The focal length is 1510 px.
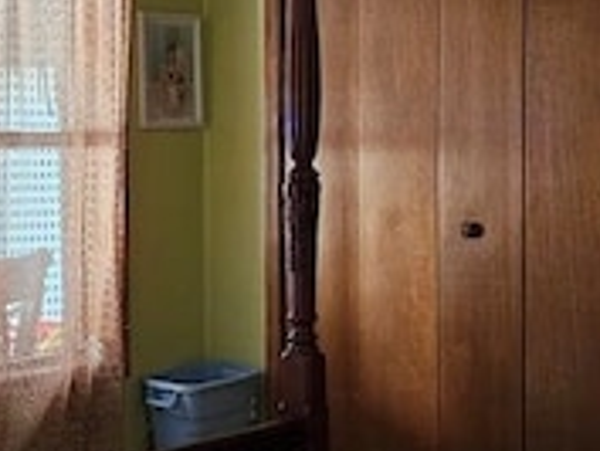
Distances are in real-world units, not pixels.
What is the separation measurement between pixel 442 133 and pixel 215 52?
2.84ft

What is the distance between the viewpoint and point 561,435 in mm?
4188

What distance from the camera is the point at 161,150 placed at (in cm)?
467

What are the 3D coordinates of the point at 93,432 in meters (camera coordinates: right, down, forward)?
(-0.61, 0.61, 4.40)

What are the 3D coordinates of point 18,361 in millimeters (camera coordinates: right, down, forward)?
(-786, 379, 4148)

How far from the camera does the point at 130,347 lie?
4.57 m

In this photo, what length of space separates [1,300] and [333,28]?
129 cm

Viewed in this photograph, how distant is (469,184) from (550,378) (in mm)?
576

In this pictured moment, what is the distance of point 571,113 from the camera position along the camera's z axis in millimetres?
4101

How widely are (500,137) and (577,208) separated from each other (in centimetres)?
29

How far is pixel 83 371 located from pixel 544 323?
4.31ft

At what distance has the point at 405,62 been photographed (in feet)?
14.4

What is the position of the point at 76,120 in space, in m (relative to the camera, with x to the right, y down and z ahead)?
(-0.65, -0.30, 4.31)

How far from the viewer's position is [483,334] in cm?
429

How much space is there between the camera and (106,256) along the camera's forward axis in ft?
14.5

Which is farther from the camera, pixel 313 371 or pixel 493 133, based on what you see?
pixel 493 133

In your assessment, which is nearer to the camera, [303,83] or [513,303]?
[303,83]

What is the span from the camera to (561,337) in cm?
416

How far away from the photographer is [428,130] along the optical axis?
4350 millimetres

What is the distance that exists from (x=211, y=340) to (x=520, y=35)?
56.7 inches
